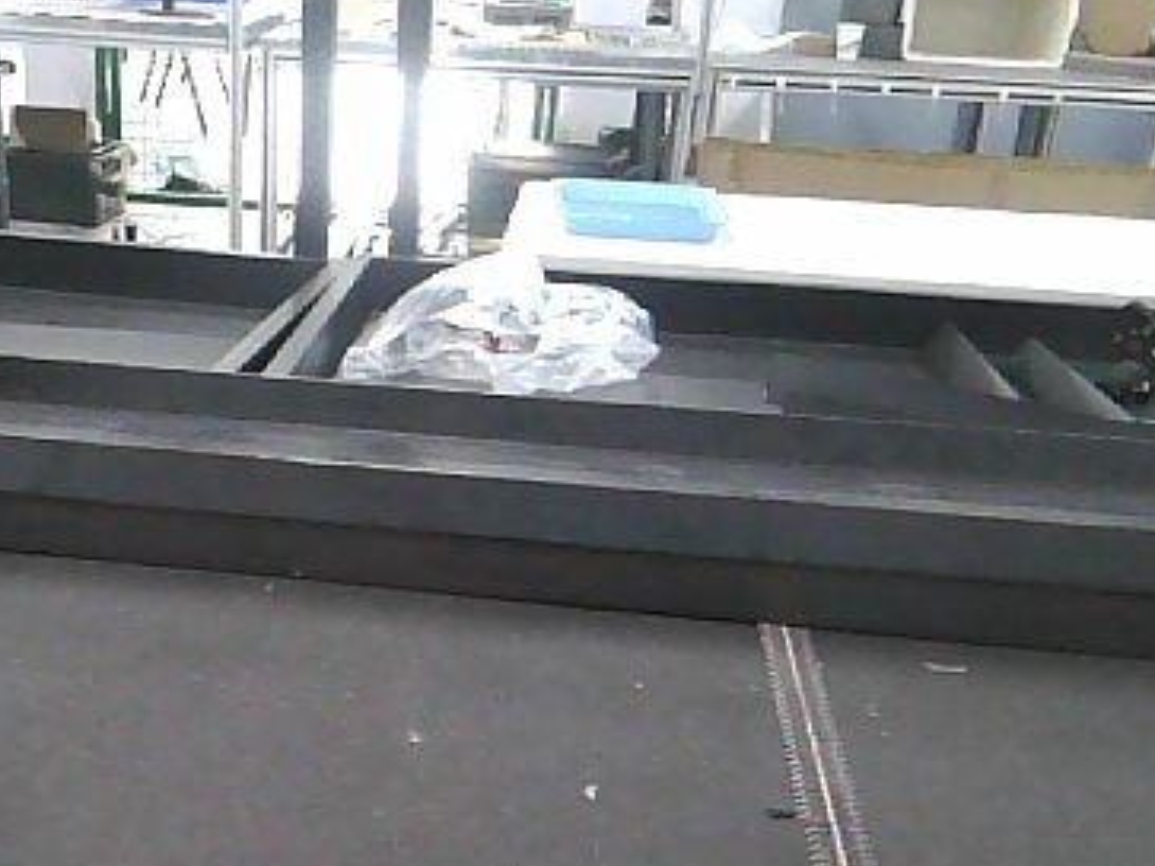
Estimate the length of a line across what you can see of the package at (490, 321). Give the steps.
Actual size ≈ 28.4 cm
Edge pixels: (392, 311), (655, 338)
Apparent size = sqrt((655 - 392)^2 + (338 - 311)^2) = 264 px
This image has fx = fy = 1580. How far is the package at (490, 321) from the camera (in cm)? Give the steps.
Depth = focal length * actual size / apparent size = 1580 * 28.4 / 264 = 170.0 cm
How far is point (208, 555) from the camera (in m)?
0.960
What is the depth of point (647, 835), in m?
0.710
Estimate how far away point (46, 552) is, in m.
0.978
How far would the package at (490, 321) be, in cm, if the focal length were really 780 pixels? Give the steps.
Depth = focal length * actual size / apparent size = 780 * 28.4 / 264 = 83.9 cm
